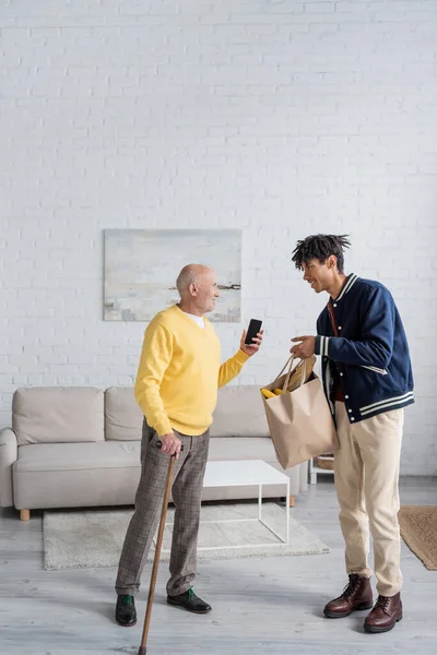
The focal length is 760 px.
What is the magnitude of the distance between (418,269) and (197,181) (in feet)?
5.82

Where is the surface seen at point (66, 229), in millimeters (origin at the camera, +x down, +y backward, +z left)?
(-718, -5551, 1120)

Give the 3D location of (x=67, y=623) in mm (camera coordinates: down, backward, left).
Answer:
(1145, -2916, 584)

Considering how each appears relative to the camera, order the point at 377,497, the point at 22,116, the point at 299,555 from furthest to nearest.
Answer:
1. the point at 22,116
2. the point at 299,555
3. the point at 377,497

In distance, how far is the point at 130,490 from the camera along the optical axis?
4.52 m

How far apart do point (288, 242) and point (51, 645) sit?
3589 mm

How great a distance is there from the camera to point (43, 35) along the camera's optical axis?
550 centimetres

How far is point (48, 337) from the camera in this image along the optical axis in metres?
5.56

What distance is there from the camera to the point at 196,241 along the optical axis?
5574mm

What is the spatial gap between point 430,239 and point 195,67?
2161mm

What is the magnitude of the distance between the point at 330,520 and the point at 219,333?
5.78 feet

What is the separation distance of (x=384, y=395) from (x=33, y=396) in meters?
2.85

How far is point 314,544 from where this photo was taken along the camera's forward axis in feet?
12.9

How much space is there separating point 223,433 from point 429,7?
347cm

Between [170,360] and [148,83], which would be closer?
[170,360]

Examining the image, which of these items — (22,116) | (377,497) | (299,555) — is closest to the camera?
(377,497)

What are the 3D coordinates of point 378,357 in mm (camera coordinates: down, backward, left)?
(110, -2758, -584)

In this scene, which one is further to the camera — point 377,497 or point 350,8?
point 350,8

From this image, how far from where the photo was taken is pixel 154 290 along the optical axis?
18.3ft

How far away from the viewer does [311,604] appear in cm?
315

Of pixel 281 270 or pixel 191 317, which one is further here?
pixel 281 270

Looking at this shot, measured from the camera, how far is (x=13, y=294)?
5.54 m

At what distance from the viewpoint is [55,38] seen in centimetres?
550
